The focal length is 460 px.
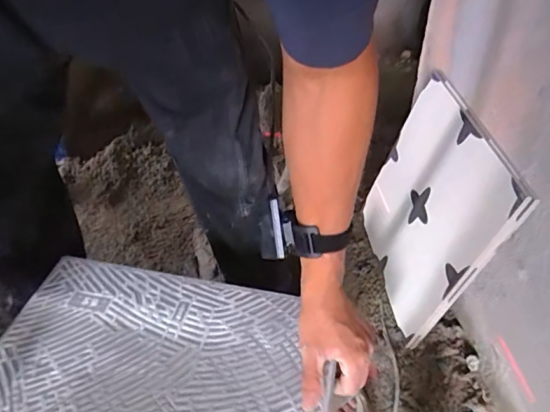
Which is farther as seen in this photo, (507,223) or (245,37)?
(507,223)

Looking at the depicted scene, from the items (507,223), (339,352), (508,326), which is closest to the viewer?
(339,352)

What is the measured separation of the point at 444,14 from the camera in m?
0.910

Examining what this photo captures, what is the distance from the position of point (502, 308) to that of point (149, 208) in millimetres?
904

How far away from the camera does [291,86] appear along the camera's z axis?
398 millimetres

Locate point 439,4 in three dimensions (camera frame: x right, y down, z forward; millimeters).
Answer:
(329, -405, 932)

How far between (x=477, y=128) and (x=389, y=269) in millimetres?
356

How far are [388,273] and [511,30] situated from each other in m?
0.531

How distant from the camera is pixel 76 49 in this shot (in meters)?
0.468

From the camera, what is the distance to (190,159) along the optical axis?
23.25 inches

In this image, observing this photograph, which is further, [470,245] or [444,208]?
[444,208]

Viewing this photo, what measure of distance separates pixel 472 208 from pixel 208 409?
542mm

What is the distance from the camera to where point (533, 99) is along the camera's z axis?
65.5cm

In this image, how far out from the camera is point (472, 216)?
2.524ft

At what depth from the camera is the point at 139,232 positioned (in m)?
1.202

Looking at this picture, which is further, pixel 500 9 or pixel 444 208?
pixel 444 208

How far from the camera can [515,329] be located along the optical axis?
0.752 m

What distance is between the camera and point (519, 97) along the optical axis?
0.685m

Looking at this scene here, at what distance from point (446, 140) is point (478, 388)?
47.2 cm

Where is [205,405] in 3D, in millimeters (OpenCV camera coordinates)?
(-74, 212, 484)

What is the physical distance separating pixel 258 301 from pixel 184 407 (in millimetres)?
153

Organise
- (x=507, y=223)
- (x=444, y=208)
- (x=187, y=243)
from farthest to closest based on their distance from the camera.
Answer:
(x=187, y=243)
(x=444, y=208)
(x=507, y=223)

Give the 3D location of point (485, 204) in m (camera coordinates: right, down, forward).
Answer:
(0.340, -0.002, 0.743)
